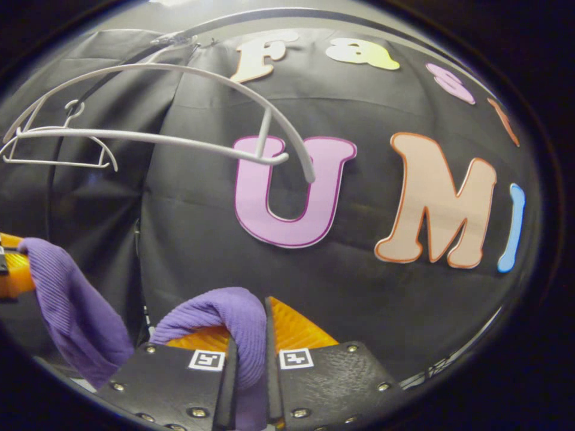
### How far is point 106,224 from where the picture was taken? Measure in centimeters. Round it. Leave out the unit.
40

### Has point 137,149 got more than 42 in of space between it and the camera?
No.

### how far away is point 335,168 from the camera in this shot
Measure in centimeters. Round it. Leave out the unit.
39

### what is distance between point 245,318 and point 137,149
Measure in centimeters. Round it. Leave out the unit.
67

